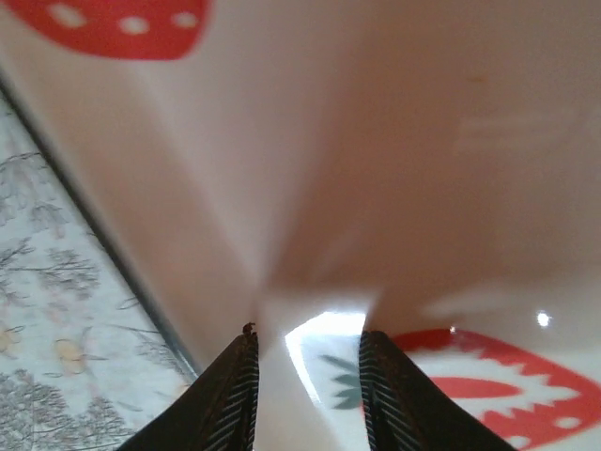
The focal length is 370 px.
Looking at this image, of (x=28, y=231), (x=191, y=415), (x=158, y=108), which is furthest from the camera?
(x=28, y=231)

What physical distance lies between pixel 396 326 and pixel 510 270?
29mm

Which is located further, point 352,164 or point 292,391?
point 292,391

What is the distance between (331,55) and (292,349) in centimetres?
7.3

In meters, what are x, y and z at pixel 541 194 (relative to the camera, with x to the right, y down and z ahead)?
(0.048, -0.007, 0.073)

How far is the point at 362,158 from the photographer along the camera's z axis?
78mm

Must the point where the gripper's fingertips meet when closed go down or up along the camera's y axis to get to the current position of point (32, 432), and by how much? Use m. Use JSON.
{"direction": "down", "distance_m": 0.051}

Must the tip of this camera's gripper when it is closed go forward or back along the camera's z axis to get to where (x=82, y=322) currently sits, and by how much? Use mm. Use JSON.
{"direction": "forward", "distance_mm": 18}

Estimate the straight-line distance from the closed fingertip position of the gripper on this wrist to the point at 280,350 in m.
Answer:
0.010

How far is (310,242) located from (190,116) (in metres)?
0.040

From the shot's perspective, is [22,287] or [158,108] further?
[22,287]

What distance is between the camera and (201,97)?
0.261 feet

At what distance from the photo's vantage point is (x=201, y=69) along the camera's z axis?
0.078 meters

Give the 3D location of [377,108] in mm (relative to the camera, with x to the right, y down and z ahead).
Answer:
(15, -24, 73)

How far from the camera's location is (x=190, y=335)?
10.7cm

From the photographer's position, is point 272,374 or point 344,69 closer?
point 344,69

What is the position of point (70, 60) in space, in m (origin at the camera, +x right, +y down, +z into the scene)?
(-0.054, -0.039, 0.084)

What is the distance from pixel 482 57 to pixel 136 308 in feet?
0.352

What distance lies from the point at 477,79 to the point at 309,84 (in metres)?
0.032

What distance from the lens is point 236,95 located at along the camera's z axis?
7.8cm

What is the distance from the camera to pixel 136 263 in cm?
10.1

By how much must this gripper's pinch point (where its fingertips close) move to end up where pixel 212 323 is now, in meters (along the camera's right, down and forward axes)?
(-0.027, -0.006, 0.007)

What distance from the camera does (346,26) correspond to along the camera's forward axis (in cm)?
7.0

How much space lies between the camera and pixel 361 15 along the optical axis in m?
0.069

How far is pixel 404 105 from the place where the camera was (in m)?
0.072

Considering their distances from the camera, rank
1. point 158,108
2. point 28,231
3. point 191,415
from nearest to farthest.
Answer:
point 191,415 < point 158,108 < point 28,231
